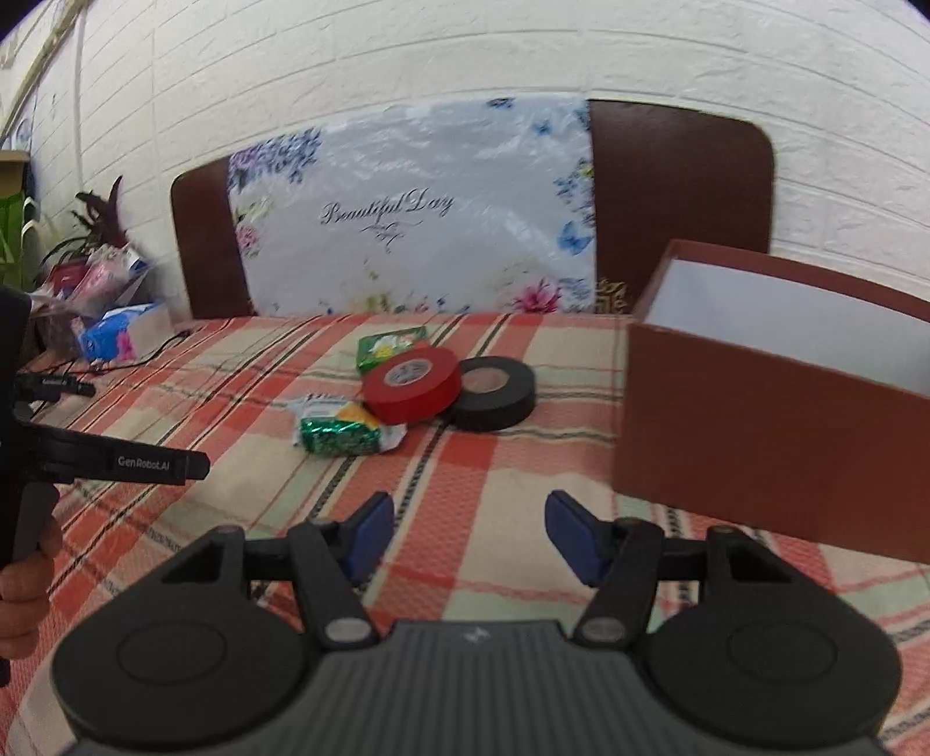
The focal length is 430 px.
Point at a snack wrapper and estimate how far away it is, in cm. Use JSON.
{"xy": [334, 426], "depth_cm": 25.2}
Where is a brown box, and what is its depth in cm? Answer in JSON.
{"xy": [776, 395], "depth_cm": 15.0}
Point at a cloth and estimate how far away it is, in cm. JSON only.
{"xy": [469, 552], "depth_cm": 20.1}
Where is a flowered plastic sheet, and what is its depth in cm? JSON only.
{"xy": [450, 206], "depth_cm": 43.7}
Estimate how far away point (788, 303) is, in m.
0.27
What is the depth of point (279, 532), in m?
0.21
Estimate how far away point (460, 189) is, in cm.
42.7
